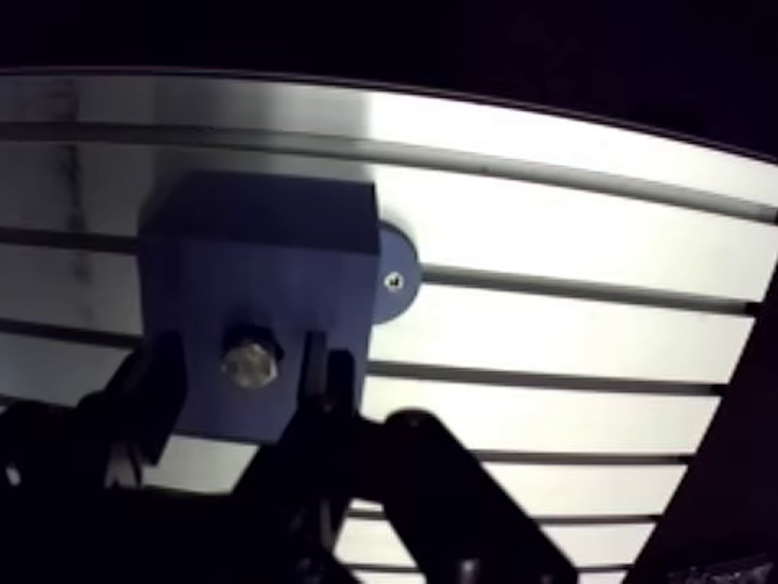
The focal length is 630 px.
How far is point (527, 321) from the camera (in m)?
0.274
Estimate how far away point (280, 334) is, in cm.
19.2
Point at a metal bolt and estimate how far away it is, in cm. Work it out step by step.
Location: (249, 365)
Edge pixels: (231, 350), (272, 381)
Apparent span = sqrt((272 - 231)^2 + (381 - 350)^2) = 51 px
Actual span ≈ 1.6 cm
Depth = focal length * actual span / apparent span = 630 * 1.6 / 51 = 19.8 cm
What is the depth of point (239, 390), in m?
0.202
